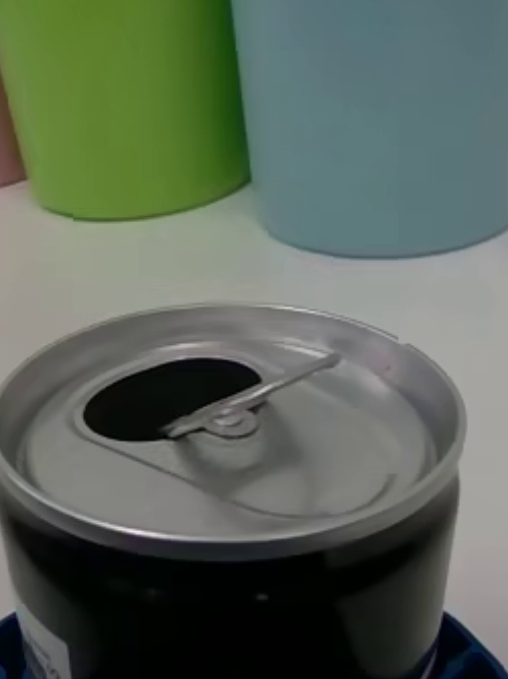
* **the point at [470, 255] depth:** 0.39m
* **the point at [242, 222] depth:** 0.46m
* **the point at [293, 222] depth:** 0.41m
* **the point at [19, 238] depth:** 0.46m
